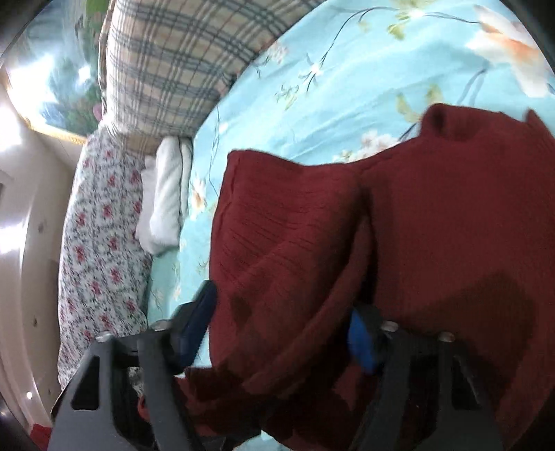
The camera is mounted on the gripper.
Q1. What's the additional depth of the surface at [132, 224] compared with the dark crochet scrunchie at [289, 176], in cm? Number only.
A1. Dark crochet scrunchie not visible.

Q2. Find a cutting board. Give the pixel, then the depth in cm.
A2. No cutting board in this image.

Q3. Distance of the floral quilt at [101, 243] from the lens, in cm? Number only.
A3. 52.8

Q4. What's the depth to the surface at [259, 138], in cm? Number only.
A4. 28.4

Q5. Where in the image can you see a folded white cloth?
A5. [167, 194]

